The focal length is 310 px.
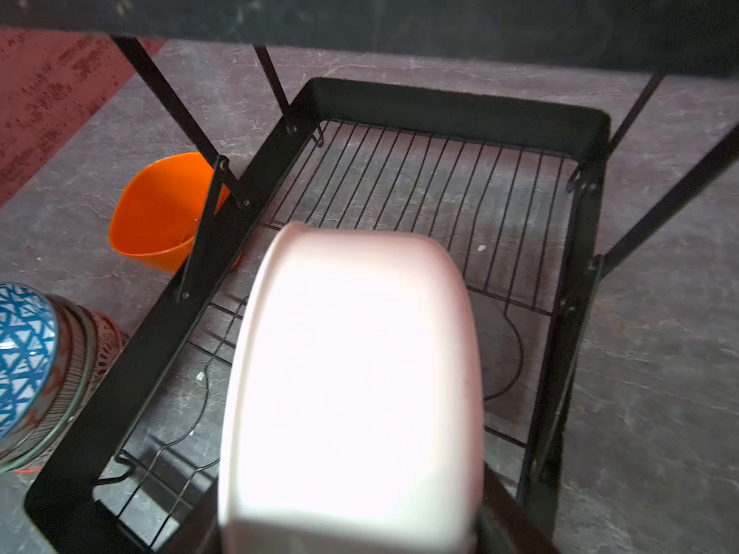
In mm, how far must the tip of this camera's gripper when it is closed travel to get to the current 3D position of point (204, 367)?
243

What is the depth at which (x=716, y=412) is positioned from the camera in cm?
22.6

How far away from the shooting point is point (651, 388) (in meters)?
0.236

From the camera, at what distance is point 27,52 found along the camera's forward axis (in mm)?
446

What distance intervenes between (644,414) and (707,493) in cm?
4.6

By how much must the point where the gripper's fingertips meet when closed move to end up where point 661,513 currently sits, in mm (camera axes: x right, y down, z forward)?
(186, 87, 112)

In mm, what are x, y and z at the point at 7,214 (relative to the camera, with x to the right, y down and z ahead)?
(-535, -86, 421)

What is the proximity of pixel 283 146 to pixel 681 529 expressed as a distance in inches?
15.92

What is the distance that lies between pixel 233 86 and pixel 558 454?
56.5 cm

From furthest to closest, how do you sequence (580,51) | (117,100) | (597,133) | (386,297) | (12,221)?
1. (117,100)
2. (12,221)
3. (597,133)
4. (386,297)
5. (580,51)

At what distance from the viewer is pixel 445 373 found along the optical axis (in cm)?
6.4

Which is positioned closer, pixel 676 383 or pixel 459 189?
pixel 676 383

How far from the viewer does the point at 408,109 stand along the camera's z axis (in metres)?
0.312

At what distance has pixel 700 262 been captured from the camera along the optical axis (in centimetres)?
26.7

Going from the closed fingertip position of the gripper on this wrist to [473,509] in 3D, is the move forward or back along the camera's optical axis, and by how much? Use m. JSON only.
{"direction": "back", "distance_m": 0.032}

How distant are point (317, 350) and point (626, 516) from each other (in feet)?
0.845

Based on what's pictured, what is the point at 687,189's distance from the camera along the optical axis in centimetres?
11.9

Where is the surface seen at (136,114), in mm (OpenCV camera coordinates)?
(-380, -248, 478)

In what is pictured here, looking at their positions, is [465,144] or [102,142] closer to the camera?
[465,144]

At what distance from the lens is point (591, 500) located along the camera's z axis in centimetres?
21.4

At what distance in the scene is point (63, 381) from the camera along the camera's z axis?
19.4 centimetres

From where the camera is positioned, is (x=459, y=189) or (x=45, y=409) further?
(x=459, y=189)

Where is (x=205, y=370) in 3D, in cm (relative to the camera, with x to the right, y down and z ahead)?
(-15.3, 8.1, 28.1)

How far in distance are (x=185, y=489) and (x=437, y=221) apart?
273 mm

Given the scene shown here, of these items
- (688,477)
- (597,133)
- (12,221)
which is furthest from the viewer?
(12,221)

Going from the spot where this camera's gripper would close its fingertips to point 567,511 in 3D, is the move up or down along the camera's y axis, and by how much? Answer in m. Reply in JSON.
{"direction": "down", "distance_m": 0.092}

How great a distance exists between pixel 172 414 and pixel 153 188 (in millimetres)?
214
